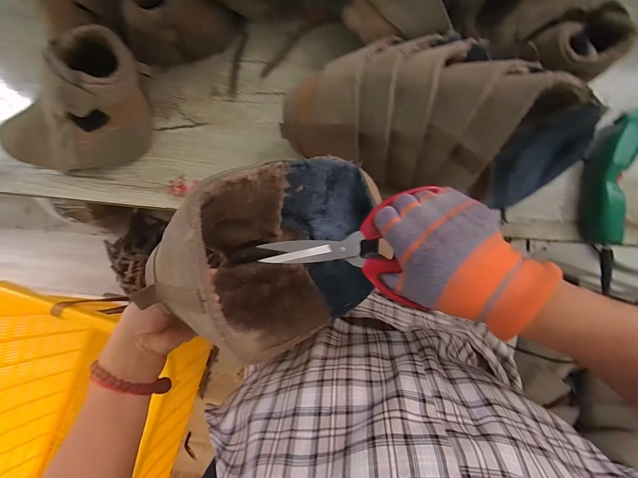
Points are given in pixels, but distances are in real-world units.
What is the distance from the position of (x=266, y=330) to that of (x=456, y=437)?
6.92 inches

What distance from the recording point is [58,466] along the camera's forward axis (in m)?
0.269

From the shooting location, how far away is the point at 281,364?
11.96 inches

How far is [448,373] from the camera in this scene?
26.0 centimetres

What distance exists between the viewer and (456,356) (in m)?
0.320

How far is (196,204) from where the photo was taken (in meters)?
0.226

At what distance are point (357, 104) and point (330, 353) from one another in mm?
275

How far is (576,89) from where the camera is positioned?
311 millimetres

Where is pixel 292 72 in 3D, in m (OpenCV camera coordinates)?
(-0.044, -0.278, 0.491)

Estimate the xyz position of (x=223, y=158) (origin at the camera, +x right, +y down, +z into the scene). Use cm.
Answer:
(-15.2, -12.8, 47.2)

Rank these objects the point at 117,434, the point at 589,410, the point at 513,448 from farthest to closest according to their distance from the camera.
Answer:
1. the point at 589,410
2. the point at 117,434
3. the point at 513,448

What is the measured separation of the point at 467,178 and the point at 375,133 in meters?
0.122

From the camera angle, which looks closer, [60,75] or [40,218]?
[60,75]

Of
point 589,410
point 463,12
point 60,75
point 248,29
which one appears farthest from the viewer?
point 589,410

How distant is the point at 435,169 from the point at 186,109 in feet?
1.326

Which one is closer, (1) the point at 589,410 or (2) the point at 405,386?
(2) the point at 405,386

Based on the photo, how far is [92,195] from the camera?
459 millimetres

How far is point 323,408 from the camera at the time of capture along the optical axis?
0.225 m

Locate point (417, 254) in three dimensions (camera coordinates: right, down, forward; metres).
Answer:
(0.076, 0.012, 0.226)

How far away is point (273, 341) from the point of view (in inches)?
11.07

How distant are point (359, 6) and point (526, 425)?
497 mm

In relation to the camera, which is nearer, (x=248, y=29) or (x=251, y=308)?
(x=251, y=308)

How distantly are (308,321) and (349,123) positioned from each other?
9.15 inches
